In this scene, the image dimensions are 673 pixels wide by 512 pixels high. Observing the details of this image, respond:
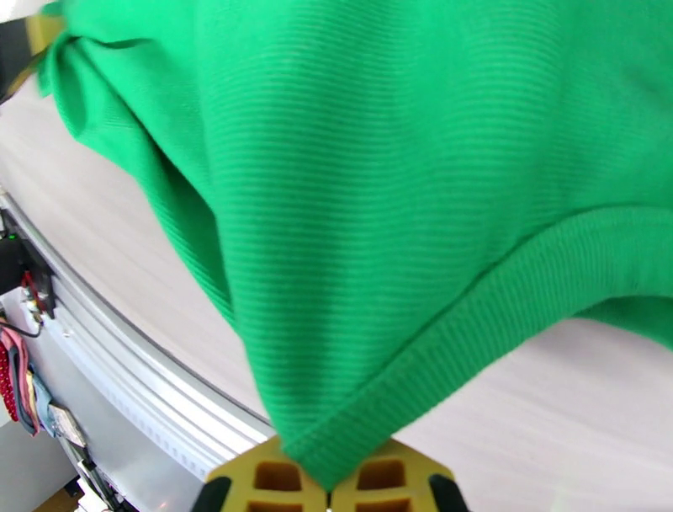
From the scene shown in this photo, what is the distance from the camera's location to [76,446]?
0.473 m

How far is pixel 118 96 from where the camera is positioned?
15.5cm

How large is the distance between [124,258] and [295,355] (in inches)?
7.07

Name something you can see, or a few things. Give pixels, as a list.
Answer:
- cloth (404,186)

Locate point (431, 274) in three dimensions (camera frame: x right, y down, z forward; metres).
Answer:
(0.020, 0.003, 0.073)

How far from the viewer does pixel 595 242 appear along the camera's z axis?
80 mm

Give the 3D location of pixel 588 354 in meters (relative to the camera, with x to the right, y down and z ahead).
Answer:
(0.102, 0.038, 0.109)

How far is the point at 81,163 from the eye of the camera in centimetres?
19.3

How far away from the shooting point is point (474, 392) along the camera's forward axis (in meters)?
0.134

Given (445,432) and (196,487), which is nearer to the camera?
(445,432)

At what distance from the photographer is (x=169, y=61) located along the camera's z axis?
0.137 meters

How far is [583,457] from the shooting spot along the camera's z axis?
120 mm

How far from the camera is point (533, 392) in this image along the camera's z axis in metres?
0.123

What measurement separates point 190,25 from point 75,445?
74.2cm

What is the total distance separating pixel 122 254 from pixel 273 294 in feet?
0.582

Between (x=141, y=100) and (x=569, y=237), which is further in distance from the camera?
(x=141, y=100)

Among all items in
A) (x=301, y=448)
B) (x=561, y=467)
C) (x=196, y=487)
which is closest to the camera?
(x=301, y=448)
